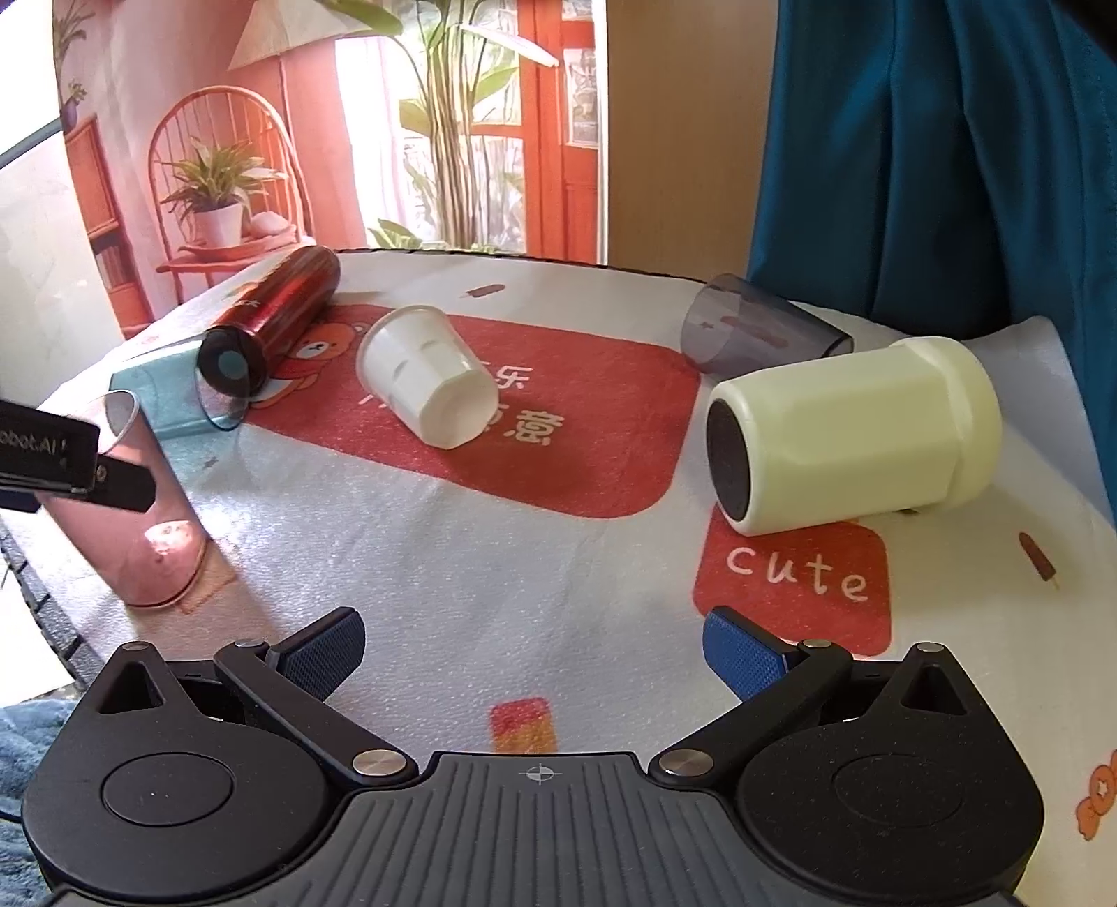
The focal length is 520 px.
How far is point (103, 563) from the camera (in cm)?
18.1
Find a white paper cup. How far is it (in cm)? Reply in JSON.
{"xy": [412, 360], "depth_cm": 26.2}
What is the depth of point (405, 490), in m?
0.26
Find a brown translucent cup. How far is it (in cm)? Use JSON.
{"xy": [149, 555], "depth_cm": 19.2}
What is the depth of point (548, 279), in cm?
46.7
